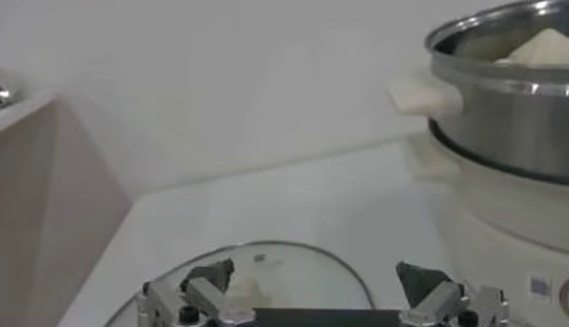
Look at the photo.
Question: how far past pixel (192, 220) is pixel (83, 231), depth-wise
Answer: ~17.6 centimeters

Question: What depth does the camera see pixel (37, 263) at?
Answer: ~82.6 centimeters

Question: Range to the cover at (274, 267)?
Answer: ~47.7 centimeters

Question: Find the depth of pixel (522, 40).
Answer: ~42.3 centimeters

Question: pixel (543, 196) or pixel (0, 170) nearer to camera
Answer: pixel (543, 196)

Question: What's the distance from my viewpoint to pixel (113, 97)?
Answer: ~68.7 centimeters

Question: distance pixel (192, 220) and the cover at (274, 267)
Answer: ~19.0 centimeters

